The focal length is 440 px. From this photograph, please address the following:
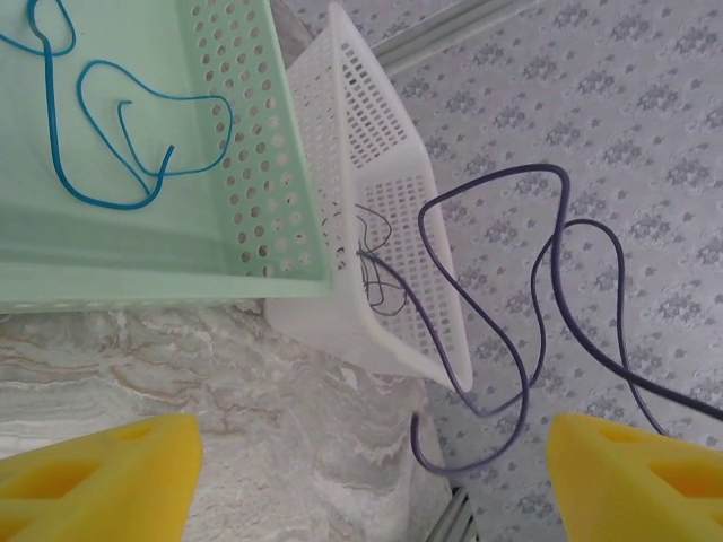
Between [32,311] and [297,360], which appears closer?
[32,311]

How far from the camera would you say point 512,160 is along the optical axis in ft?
2.30

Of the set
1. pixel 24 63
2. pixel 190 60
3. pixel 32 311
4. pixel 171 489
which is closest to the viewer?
pixel 171 489

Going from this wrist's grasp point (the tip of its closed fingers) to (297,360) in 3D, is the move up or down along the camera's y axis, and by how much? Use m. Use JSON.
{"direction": "down", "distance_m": 0.041}

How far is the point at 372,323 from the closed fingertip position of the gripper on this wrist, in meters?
0.18

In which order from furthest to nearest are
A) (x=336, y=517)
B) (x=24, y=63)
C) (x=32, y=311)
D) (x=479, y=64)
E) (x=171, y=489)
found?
(x=479, y=64), (x=336, y=517), (x=24, y=63), (x=32, y=311), (x=171, y=489)

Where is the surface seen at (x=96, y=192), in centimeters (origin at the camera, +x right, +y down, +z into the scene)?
(-15.1, -4.4, 24.5)

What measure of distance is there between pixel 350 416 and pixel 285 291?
0.23m

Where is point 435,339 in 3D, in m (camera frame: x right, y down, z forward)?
(0.074, 0.073, 0.482)

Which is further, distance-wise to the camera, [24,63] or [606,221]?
[606,221]

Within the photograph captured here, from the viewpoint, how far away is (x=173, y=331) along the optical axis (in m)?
0.27

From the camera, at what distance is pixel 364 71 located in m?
0.49

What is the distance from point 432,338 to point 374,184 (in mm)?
236

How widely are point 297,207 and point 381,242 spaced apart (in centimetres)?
27.3

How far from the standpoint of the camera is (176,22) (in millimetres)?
348

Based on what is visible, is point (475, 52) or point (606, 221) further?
point (475, 52)

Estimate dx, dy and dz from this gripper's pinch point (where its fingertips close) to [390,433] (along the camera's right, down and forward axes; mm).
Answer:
(25, 148, 408)

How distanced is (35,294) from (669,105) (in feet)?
2.48

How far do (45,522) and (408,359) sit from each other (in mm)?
281

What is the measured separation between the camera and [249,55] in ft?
1.03

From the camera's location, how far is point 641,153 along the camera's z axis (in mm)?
627

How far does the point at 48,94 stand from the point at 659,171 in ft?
2.29

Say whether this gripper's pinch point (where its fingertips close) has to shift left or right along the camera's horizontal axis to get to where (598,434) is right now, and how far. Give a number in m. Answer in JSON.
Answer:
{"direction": "right", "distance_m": 0.040}

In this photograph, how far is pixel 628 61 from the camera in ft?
2.10

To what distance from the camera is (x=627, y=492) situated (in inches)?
2.62

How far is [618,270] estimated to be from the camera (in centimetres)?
62.8

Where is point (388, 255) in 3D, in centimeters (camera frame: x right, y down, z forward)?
(2.6, -2.0, 55.1)
